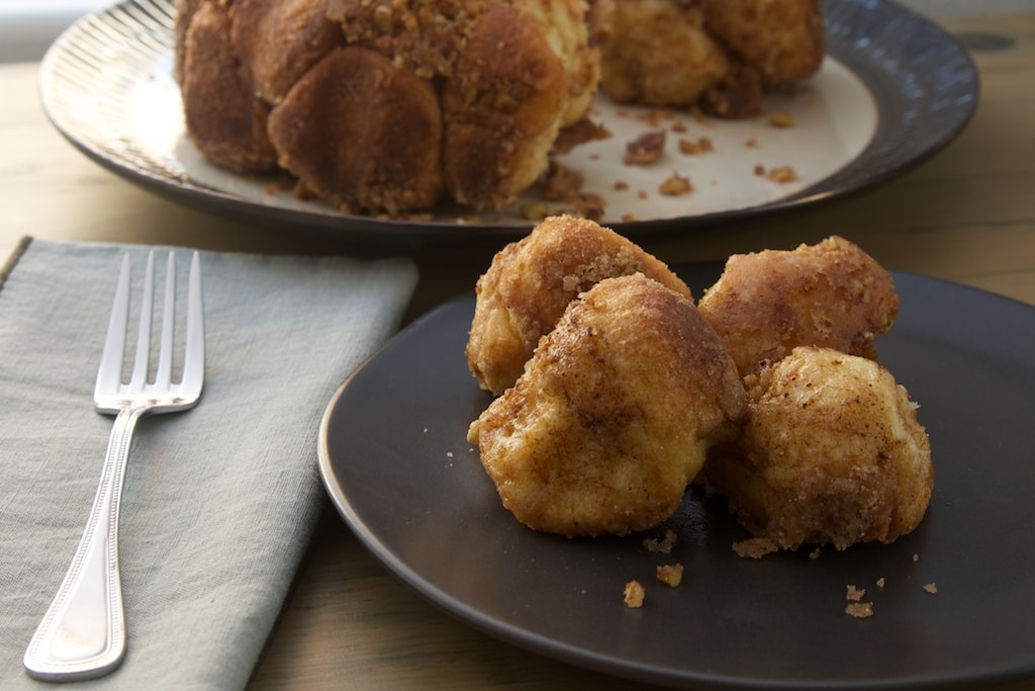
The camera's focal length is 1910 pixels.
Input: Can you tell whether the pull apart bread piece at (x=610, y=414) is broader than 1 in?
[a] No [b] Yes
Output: [b]
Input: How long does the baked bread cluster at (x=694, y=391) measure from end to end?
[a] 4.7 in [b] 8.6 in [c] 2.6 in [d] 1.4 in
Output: [a]
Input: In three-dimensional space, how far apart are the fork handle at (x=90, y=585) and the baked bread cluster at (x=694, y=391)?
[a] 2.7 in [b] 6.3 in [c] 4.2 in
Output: [b]
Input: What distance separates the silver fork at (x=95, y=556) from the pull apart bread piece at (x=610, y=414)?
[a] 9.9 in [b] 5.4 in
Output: [b]
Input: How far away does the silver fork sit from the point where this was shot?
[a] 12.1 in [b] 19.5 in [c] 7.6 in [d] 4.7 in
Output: [b]
